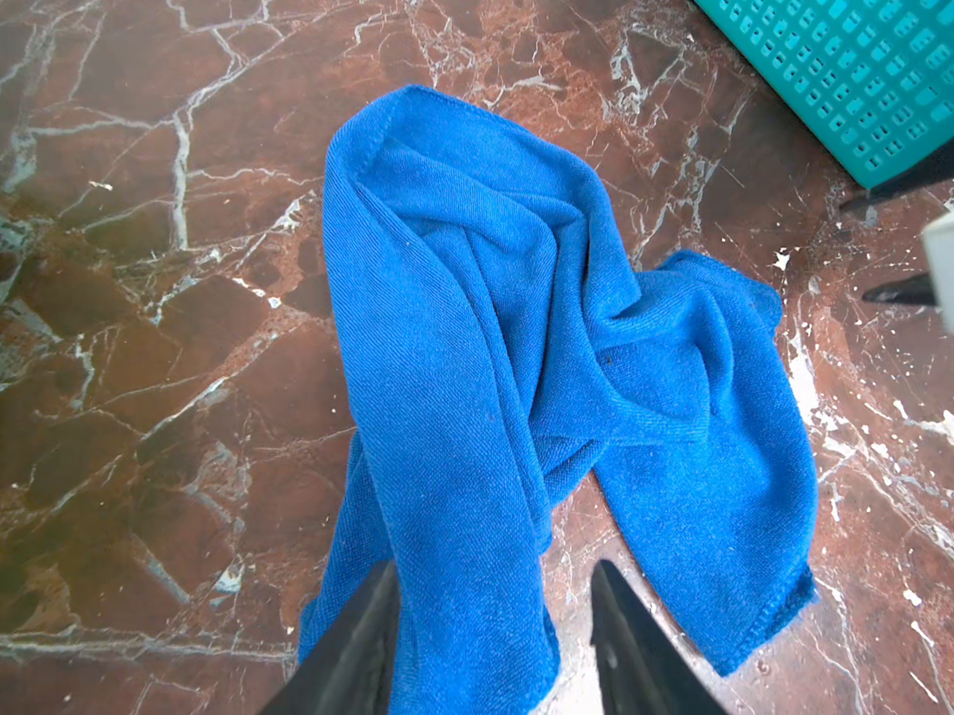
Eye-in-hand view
(1) How far is the blue cloth at [532, 363] displaced sideways from the gripper fingers?
Solution: right by 1.9 cm
(2) Sideways distance, fingertips to the green basket at [886, 72]?
Solution: right by 21.1 cm
(3) What depth would a depth sensor at the camera report for the blue cloth at [532, 363]?
Solution: 18.9 cm
(4) In the approach direction, what's the distance between the fingertips and the green basket at [886, 72]?
Solution: 19.1 cm
(5) Do the fingers need to come up or go down in the wrist cam's view to aim at the green basket at [886, 72]?
Solution: up
